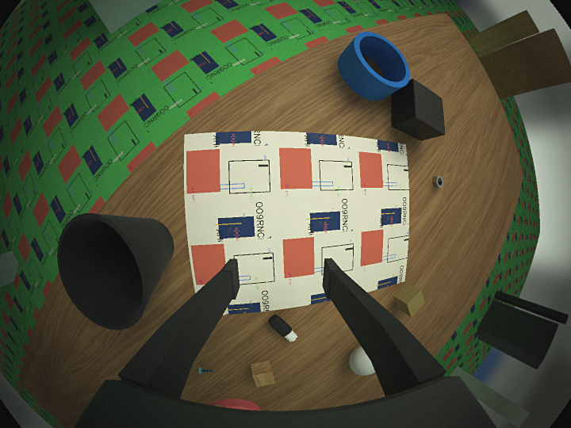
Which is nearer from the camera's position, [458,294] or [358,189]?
[358,189]

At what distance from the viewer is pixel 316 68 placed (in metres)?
0.230

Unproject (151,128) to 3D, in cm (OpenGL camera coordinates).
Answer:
(-58.4, 37.3, -74.5)

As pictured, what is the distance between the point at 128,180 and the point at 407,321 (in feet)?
1.523

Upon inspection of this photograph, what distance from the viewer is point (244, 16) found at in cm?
77.8

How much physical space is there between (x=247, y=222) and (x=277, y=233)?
1.40 inches

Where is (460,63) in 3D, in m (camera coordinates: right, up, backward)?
(0.454, 0.392, -0.311)

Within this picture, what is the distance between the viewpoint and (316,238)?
0.244 meters

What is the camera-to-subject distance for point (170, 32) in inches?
27.51

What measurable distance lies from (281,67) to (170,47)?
0.995m

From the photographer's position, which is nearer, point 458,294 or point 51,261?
point 458,294

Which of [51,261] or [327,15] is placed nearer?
[51,261]

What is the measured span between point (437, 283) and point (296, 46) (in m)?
1.163

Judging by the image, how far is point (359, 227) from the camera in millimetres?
256

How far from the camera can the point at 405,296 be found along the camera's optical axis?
0.864 feet

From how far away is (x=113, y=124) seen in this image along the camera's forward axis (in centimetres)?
69.1

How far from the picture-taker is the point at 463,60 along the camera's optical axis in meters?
0.316
